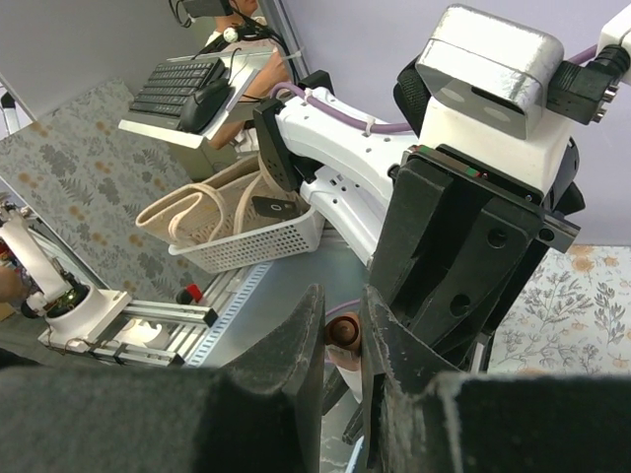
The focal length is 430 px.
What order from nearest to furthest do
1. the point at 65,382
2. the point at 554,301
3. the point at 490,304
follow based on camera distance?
the point at 65,382
the point at 490,304
the point at 554,301

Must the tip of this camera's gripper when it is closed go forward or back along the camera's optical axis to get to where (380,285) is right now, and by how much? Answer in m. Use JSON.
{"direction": "forward", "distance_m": 0.041}

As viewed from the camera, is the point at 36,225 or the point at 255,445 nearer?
the point at 255,445

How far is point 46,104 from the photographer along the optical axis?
1.834 meters

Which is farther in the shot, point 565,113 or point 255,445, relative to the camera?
point 565,113

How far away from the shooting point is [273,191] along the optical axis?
2.793 ft

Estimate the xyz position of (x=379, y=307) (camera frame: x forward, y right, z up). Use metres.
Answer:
(0.114, 0.017, -0.019)

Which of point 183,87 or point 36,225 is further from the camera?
point 36,225

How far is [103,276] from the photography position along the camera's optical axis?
2.031 metres

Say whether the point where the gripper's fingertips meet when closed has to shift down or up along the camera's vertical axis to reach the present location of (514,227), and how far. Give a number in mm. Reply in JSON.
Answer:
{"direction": "up", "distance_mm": 23}

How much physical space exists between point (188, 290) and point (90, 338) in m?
0.223

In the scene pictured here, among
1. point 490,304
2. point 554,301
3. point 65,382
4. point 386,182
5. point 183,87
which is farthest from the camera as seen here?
point 183,87

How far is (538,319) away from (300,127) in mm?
421

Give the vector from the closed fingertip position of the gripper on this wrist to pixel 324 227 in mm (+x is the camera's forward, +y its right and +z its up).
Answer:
(807, 13, 40)

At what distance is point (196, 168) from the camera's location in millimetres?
2381

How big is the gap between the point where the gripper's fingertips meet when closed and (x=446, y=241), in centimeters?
6.1

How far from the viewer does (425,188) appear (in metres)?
0.171

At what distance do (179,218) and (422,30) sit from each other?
1.655ft

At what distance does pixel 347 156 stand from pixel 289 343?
306mm

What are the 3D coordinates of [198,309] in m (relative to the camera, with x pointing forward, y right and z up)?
(0.849, -0.226, -0.143)

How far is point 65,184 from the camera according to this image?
1.868m

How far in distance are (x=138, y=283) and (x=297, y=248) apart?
155.4 centimetres

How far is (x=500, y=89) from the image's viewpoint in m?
0.129

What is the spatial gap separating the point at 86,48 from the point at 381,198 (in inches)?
79.96

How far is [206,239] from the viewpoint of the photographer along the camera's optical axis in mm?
879

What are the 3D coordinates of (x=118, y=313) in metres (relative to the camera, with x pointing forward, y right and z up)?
(0.954, -0.425, -0.168)

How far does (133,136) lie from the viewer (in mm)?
2121
